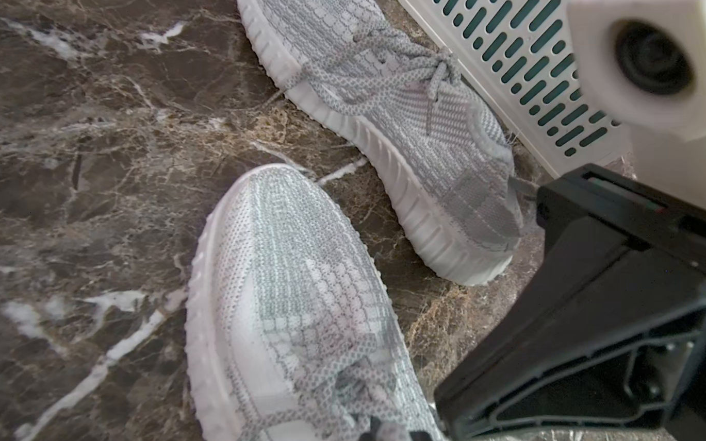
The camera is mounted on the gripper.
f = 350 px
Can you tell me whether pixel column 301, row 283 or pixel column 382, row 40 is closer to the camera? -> Pixel column 301, row 283
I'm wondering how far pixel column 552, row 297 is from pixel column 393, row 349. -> 7.6 cm
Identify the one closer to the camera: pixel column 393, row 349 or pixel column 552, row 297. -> Pixel column 552, row 297
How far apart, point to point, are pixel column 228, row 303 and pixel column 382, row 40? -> 14.9 cm
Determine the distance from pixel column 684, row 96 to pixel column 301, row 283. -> 13.8 cm
